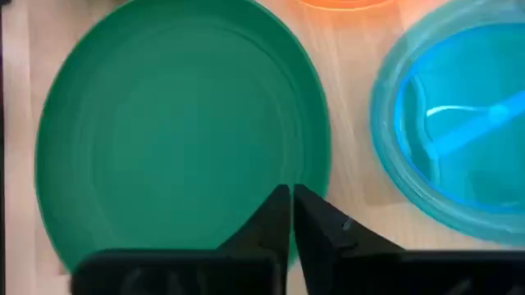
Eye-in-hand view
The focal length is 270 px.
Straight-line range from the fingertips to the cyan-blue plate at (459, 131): 13.8 cm.
